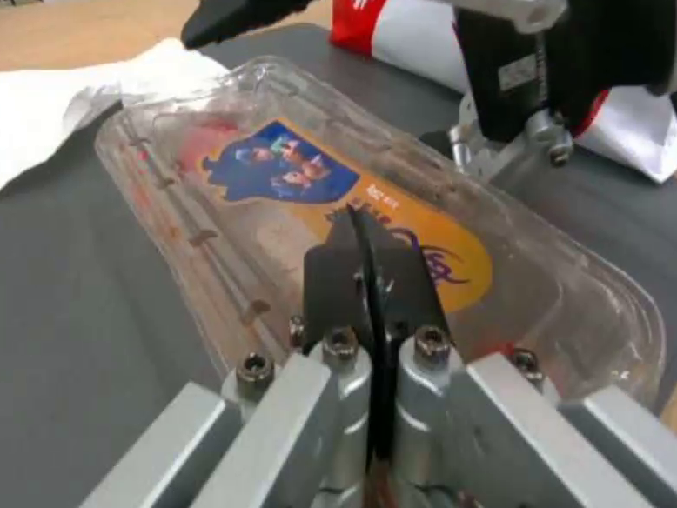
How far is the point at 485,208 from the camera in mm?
221

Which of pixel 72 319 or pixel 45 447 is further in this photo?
pixel 72 319

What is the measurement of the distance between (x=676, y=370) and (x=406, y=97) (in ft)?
0.699

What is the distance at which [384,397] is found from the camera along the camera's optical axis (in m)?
0.105

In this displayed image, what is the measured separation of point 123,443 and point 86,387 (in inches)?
0.94

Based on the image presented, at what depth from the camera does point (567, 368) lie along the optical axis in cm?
16.4

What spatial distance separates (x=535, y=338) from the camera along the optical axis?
17.2cm

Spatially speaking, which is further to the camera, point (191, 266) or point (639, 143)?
point (639, 143)

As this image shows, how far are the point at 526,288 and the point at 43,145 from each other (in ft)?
0.825

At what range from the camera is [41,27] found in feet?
1.466

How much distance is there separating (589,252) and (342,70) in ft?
0.736

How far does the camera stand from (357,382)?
9.3cm

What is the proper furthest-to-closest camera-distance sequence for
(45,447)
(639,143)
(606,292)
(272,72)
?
(272,72)
(639,143)
(606,292)
(45,447)

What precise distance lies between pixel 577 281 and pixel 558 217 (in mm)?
34

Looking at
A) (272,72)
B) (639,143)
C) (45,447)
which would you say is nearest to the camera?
(45,447)

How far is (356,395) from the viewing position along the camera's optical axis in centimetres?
9.3

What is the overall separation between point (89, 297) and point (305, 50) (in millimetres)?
283

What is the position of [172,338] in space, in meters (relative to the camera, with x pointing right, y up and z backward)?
(-0.060, -0.023, -0.152)

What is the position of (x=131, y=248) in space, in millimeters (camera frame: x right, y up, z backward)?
(-92, 2, -184)

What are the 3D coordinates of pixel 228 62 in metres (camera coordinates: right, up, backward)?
(-0.095, 0.124, -0.355)

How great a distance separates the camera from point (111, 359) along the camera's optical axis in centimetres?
14.3

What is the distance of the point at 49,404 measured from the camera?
0.130 meters

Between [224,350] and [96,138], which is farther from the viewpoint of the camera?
[96,138]
